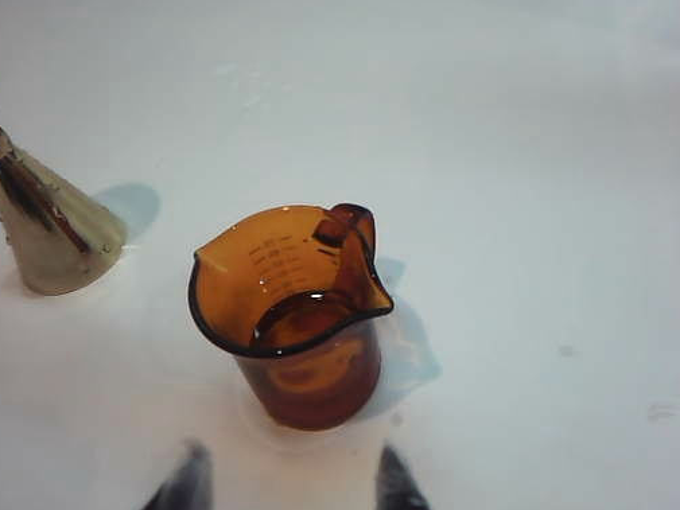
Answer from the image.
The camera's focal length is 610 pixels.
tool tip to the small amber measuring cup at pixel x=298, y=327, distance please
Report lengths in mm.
137
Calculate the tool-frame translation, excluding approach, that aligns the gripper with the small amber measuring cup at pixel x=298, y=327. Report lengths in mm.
left: 15, then down: 75
